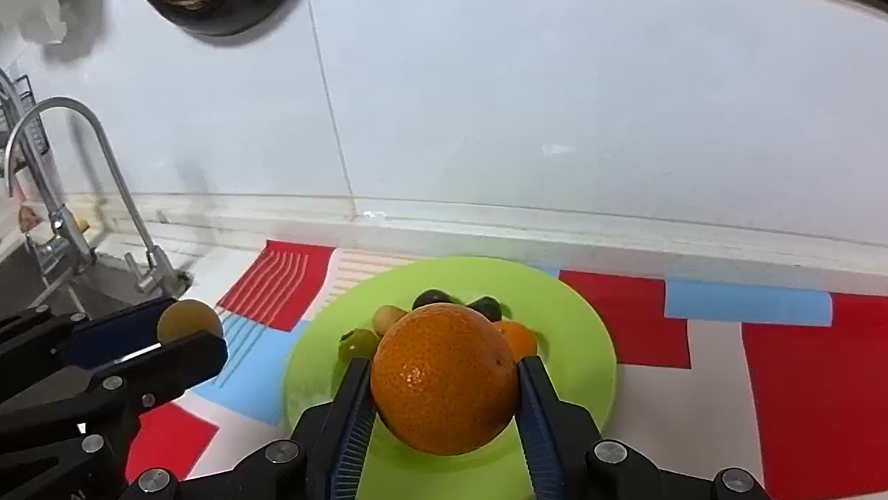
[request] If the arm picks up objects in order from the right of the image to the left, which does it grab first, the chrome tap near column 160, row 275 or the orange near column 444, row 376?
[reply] The orange.
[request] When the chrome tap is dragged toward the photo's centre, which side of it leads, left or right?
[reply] Right.
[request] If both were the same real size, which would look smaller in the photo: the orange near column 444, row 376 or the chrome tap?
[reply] The chrome tap.
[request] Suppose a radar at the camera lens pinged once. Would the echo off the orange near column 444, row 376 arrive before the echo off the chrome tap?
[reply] Yes.
